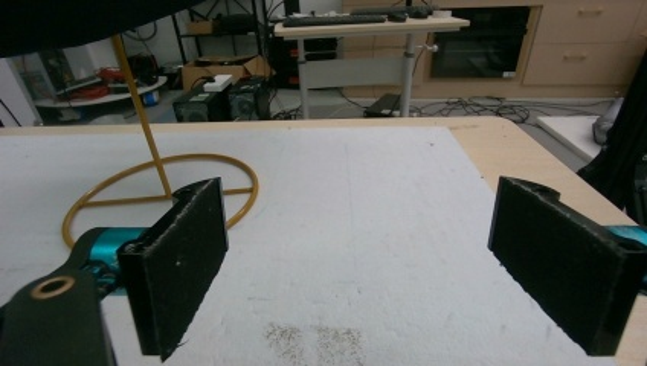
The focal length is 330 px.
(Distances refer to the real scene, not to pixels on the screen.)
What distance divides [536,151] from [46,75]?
303.0 centimetres

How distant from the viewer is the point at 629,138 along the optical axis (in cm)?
82.5

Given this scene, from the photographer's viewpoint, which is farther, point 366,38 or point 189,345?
point 366,38

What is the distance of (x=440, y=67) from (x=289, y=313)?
2.554m

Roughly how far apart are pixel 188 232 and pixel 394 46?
252.1 centimetres

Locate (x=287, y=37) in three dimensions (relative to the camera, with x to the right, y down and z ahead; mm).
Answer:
(-140, -565, 1288)

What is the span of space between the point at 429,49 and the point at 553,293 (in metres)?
2.528

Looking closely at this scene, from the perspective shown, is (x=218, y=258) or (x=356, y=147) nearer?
(x=218, y=258)

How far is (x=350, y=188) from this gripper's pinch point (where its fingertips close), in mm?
188

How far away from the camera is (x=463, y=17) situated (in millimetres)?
2237

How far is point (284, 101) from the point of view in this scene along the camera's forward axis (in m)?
2.526

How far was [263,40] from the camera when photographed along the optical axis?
9.372 feet

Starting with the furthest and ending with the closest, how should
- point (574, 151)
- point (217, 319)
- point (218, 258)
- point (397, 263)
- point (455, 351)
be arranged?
point (574, 151) → point (397, 263) → point (217, 319) → point (455, 351) → point (218, 258)

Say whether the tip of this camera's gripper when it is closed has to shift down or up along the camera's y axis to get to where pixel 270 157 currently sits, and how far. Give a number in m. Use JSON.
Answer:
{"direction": "up", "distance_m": 0.033}

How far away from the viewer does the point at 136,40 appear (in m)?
3.036

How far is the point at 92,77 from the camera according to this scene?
8.292 feet

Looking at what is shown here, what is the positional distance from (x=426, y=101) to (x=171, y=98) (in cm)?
208.5

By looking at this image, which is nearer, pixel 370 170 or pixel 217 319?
pixel 217 319

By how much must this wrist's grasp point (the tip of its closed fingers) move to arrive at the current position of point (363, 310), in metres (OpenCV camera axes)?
(0.014, 0.067, 0.078)

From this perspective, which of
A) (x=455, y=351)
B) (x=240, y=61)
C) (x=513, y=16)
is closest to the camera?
(x=455, y=351)

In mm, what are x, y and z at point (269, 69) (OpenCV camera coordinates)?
(-446, -930, 2726)

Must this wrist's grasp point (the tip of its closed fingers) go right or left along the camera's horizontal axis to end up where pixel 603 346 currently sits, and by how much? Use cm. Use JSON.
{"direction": "right", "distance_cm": 4.7}

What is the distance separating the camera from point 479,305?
189 millimetres

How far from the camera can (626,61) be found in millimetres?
2181

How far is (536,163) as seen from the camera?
1.143 ft

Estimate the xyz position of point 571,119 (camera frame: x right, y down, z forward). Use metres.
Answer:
(1.466, -0.371, 1.945)

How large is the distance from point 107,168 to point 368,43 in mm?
2308
